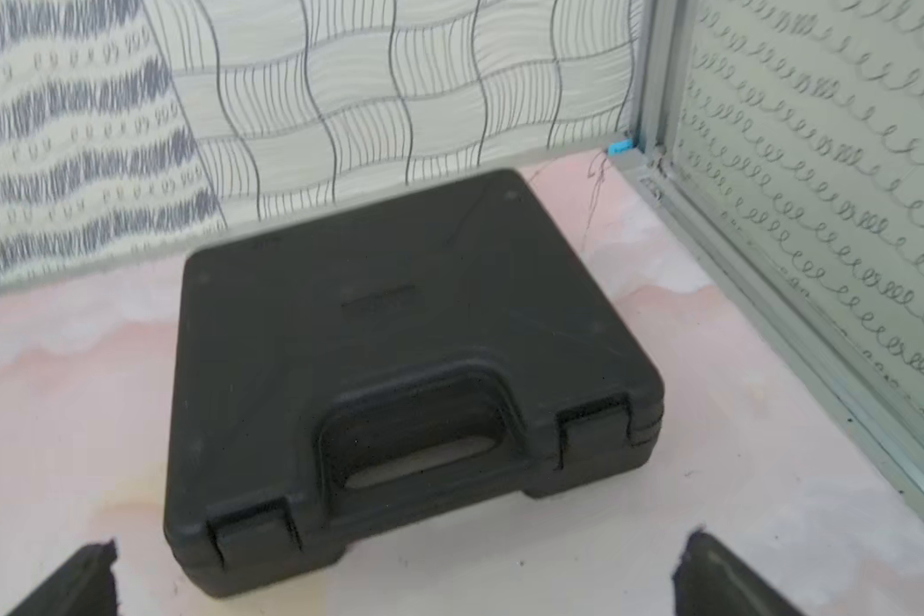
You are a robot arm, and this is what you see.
1. Width across the black tool case, please. Give it in centimetres.
Roughly 22 centimetres
2. In this picture, how far from the camera is the black tool case, in centimetres?
Roughly 31 centimetres
